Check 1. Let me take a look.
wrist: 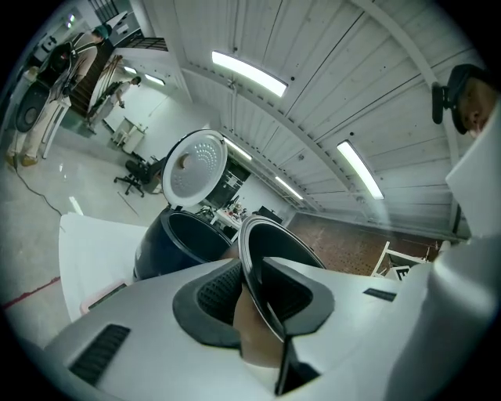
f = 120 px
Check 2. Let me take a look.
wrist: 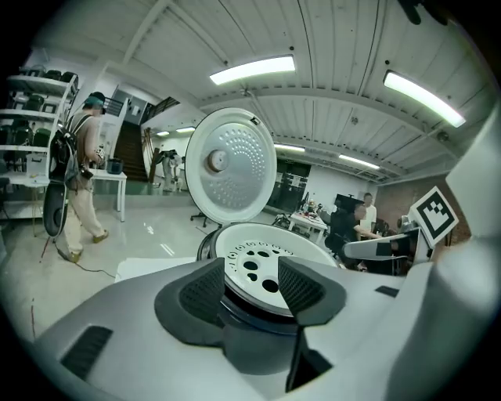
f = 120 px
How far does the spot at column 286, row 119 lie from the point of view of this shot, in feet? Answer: 8.6
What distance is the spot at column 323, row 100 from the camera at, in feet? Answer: 4.6
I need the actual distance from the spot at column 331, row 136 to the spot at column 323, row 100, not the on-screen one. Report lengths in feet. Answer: 5.0
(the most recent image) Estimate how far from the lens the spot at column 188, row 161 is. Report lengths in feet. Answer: 0.6
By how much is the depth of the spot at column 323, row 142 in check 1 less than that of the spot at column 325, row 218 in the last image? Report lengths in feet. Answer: 6.8
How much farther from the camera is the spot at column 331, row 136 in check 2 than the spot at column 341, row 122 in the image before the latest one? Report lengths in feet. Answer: 4.2
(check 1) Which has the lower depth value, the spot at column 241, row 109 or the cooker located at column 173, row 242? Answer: cooker located at column 173, row 242
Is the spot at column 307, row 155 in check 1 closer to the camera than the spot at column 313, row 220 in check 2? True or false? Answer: false
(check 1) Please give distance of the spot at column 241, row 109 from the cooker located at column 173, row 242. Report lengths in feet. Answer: 10.5
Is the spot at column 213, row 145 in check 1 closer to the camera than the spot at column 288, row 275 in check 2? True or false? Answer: false
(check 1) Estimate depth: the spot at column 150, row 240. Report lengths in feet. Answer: 0.7
